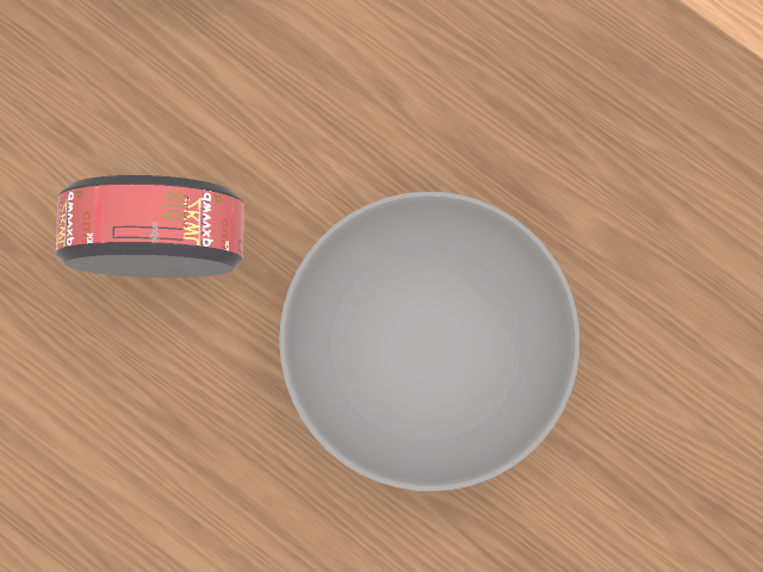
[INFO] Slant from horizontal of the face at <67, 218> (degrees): 50
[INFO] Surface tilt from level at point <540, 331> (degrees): 43
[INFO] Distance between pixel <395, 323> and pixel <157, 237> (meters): 0.132
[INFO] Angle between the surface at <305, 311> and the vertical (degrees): 36
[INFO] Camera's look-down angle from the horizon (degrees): 83
